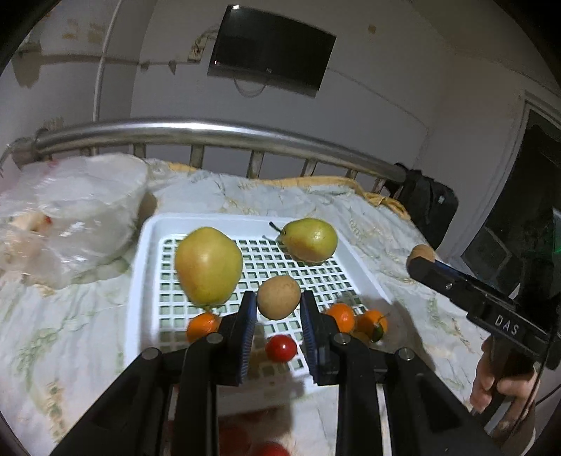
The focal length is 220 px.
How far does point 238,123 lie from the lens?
416 millimetres

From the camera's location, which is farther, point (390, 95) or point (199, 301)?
point (390, 95)

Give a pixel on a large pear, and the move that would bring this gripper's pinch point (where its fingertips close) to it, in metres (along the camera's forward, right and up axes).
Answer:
(208, 267), offset (0.059, -0.062, 0.012)

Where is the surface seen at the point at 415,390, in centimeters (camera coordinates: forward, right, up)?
(4.7, 4.5, -4.8)

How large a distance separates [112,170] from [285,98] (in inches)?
55.70

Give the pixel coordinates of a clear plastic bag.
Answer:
(70, 218)

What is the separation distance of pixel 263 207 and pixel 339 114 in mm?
1465

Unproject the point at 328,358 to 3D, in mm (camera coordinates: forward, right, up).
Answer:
(70, 19, -43)

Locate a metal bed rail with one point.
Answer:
(210, 132)

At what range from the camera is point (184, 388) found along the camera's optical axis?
2.01 inches

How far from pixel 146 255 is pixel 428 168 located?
2474 millimetres

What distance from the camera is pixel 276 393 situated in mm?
143

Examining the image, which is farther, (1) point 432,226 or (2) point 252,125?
(1) point 432,226

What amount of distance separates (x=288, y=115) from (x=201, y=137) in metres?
1.204

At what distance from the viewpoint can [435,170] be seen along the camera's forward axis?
5.571 ft

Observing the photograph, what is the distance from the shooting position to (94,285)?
184mm

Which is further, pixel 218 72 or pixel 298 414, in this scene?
pixel 218 72

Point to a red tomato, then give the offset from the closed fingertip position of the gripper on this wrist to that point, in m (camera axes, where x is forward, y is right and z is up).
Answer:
(280, 347), offset (0.049, 0.004, -0.061)

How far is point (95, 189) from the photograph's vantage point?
15.1 centimetres

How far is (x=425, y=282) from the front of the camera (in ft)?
0.444

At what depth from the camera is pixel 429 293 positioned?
34.8 cm
